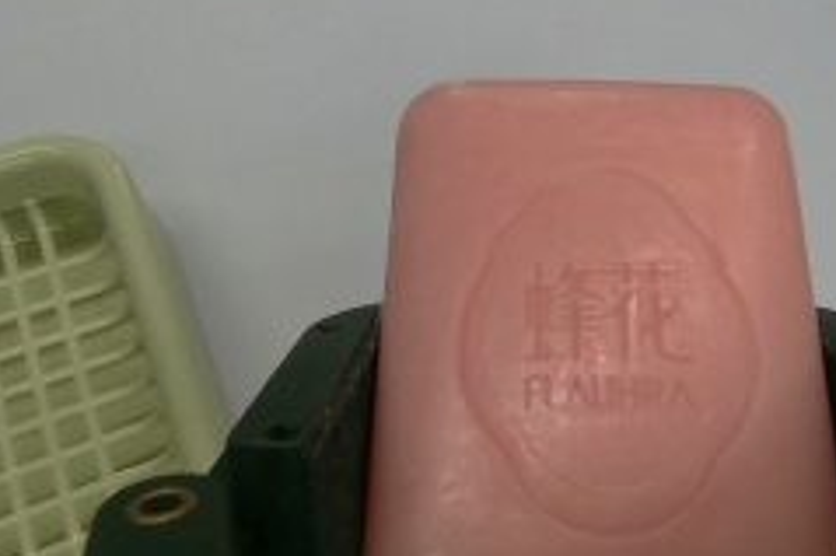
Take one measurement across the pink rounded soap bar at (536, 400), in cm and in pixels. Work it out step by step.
Real size ≈ 4.5 cm
Endpoints: (379, 400), (823, 400)
Size in the image = 823 - 379 = 444 px
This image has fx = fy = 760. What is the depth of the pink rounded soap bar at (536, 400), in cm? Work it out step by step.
Depth = focal length × real size / size in the image = 760 × 4.5 / 444 = 7.7 cm
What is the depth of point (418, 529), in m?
0.07
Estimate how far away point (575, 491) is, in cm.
7.0
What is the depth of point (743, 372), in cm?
7.5
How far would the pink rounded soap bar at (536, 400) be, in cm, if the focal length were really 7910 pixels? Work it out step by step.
Depth = focal length × real size / size in the image = 7910 × 4.5 / 444 = 80.2 cm
